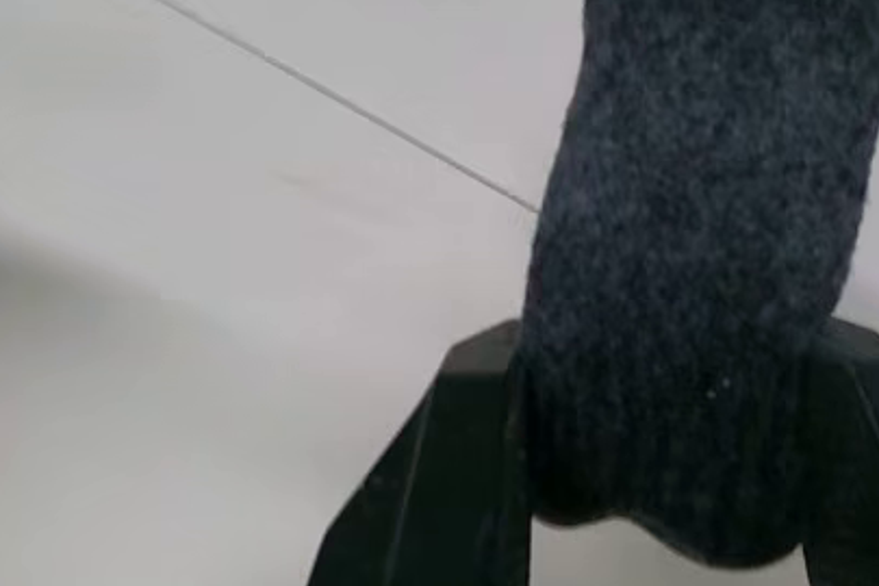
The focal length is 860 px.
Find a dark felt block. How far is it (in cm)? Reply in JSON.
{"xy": [739, 81], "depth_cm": 8.7}
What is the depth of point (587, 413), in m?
0.083
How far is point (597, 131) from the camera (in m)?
0.088
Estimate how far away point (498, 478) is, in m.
0.067
